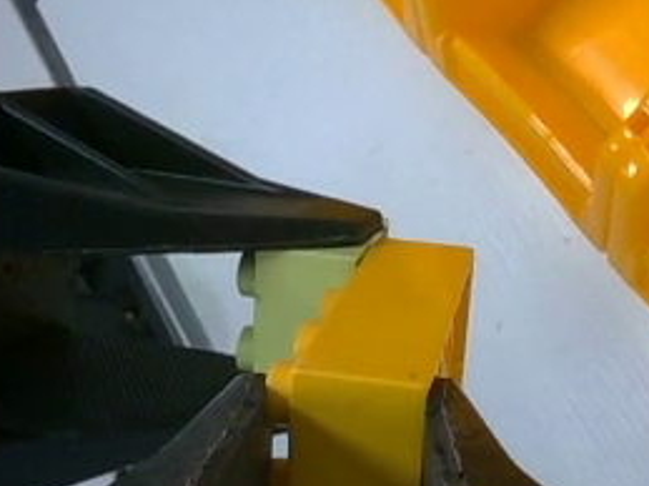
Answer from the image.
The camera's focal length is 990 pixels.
1. Estimate the distance that separates the yellow brick at pixel (369, 367) and the point at (174, 196).
Approximately 6.2 cm
2. Taking 6 cm as the threshold, is the yellow brick at pixel (369, 367) beyond it from the camera?
Yes
3. I wonder if the point at (374, 306) is further away from the camera than the point at (489, 276).
No
